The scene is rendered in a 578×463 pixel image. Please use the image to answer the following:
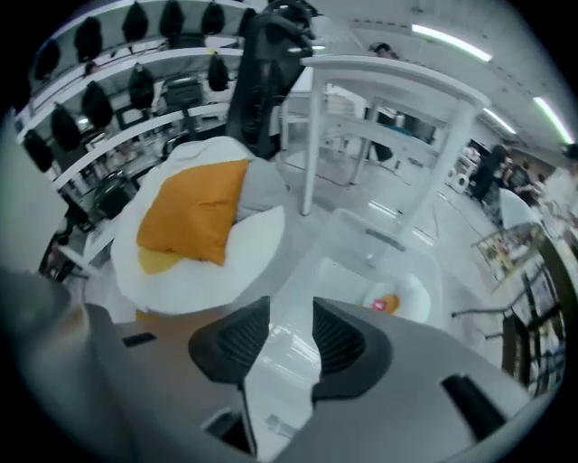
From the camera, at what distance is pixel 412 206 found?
3.492 feet

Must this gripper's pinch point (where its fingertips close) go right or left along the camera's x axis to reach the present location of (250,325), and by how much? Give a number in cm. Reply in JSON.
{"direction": "left", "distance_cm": 2.0}

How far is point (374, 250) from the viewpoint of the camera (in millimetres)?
535

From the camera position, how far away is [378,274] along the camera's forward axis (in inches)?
23.94

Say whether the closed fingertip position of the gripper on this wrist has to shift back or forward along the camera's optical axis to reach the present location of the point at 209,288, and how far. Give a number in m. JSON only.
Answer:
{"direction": "forward", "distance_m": 0.234}

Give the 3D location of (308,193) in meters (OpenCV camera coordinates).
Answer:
(0.090, -0.211, 0.755)

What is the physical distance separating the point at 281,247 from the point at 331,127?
19.44 inches

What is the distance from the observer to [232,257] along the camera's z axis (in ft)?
1.252

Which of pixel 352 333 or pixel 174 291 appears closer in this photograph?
pixel 352 333

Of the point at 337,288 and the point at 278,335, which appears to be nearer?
the point at 278,335

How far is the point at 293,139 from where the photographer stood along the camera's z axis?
2196 millimetres

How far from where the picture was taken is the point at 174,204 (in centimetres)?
37.7

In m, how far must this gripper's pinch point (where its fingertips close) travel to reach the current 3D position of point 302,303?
0.496

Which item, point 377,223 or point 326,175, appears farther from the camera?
point 326,175

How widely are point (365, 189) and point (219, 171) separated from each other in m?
1.207

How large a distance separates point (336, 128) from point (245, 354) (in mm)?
639

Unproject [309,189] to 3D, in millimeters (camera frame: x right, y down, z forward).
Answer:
(93, -230, 731)

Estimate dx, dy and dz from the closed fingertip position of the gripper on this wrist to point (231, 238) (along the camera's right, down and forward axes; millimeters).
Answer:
(-188, -31, 310)

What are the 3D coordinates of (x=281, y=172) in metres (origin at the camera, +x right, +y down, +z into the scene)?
(-0.109, -0.579, 1.277)

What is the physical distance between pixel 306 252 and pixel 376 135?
0.579 meters

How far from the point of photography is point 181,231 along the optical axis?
0.343 meters

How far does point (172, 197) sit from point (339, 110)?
5.637 ft

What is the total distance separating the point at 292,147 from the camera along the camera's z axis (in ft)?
6.077

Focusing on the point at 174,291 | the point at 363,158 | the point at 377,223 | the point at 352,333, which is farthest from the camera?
the point at 363,158

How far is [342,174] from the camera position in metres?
1.333

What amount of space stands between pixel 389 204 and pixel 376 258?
75.8 cm

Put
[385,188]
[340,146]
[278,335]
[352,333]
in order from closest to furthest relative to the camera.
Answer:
[352,333]
[278,335]
[385,188]
[340,146]
